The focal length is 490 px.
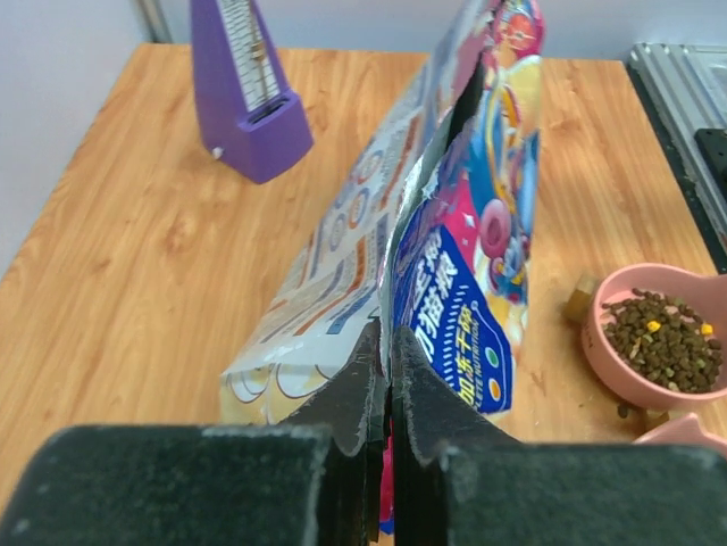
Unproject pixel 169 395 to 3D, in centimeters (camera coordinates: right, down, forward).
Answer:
(-15.9, 10.1, 41.5)

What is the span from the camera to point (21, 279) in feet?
1.598

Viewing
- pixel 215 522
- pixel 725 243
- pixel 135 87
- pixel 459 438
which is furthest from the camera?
pixel 135 87

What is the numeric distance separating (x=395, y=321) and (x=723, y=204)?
21.68 inches

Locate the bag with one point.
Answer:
(460, 250)

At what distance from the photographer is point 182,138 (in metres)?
0.607

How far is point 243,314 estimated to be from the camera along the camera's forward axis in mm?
459

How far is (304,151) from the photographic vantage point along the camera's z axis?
581 millimetres

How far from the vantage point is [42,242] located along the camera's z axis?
1.681 ft

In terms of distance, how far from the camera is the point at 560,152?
58.3cm

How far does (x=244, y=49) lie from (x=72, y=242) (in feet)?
0.852

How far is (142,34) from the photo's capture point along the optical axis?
74.0 centimetres

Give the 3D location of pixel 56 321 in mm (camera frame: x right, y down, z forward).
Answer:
(-277, 44, 459)

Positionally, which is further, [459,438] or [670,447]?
[459,438]

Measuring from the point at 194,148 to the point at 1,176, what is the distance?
0.622 feet

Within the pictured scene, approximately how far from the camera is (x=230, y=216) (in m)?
0.530

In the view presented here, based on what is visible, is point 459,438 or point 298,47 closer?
point 459,438

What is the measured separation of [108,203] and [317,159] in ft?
0.757
